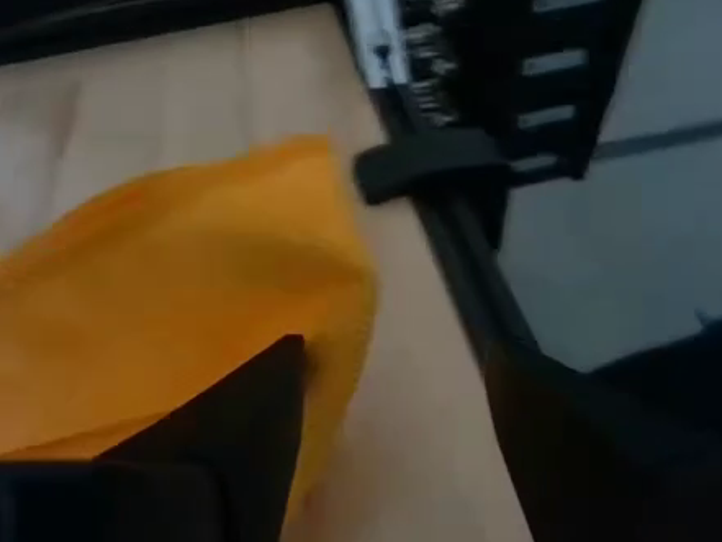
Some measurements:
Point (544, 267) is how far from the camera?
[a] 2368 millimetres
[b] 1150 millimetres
[b] 1150 millimetres
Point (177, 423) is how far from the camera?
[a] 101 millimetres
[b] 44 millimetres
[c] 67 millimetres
[c] 67 millimetres
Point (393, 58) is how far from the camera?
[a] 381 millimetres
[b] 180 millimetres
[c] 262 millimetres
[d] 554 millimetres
[c] 262 millimetres
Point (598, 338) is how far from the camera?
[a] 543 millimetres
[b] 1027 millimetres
[b] 1027 millimetres
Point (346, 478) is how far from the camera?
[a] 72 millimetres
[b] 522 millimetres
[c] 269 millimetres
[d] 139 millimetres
[d] 139 millimetres
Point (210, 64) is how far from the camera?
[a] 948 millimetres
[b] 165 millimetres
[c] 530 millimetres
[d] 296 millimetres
[d] 296 millimetres
